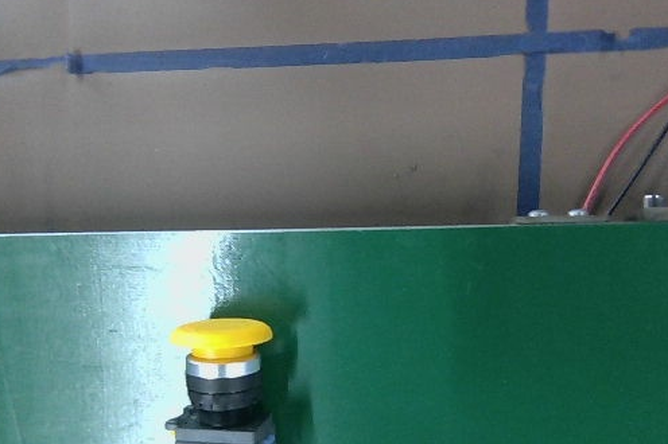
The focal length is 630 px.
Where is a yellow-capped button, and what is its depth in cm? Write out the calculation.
Pixel: (217, 339)
Edges: (176, 344), (271, 336)
Apparent size = √((271 - 176)² + (344 - 336)²) = 95 px
True size ≈ 3.8 cm
Depth = focal length × true size / apparent size = 630 × 3.8 / 95 = 25.2 cm
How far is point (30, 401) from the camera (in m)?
0.29
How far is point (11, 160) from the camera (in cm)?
35.3
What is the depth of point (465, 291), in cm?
24.5
